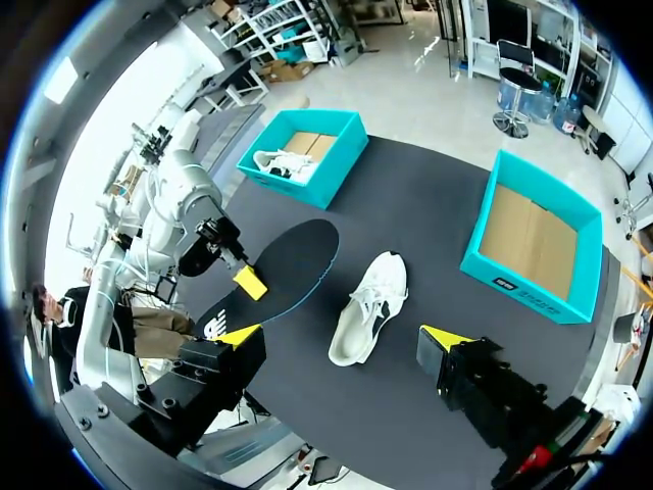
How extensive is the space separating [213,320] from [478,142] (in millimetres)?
1977

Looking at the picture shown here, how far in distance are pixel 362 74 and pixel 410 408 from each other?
3184 millimetres

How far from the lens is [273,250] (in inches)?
10.74

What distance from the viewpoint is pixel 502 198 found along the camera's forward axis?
47.2 centimetres

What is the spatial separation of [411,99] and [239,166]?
6.321 feet

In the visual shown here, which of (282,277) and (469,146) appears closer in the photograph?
(282,277)

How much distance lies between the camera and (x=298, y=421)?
48.3 centimetres

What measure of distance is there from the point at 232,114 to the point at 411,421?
1.948 m

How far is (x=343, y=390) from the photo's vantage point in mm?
479

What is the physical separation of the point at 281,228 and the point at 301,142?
382 millimetres

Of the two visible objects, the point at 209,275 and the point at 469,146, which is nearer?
the point at 209,275

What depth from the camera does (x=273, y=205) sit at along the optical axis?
0.733 metres

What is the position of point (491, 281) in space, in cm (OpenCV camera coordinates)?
(33.8, 6.8, 40.1)

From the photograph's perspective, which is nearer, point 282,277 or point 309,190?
point 282,277

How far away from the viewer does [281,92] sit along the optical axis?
2561 millimetres

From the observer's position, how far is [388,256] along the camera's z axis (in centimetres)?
49.0

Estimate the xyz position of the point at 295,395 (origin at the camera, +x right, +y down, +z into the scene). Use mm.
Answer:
(-138, 421, 513)

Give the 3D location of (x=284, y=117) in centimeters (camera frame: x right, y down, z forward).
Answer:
(-23.9, -54.5, 73.2)

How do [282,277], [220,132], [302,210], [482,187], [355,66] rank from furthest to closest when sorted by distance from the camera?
[355,66] > [220,132] > [302,210] > [482,187] > [282,277]

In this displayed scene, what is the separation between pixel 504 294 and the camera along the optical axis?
41.5 centimetres

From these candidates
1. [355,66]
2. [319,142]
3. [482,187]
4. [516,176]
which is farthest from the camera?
[355,66]

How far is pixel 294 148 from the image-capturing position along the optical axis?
2.589ft

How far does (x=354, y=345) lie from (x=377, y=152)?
0.583 m
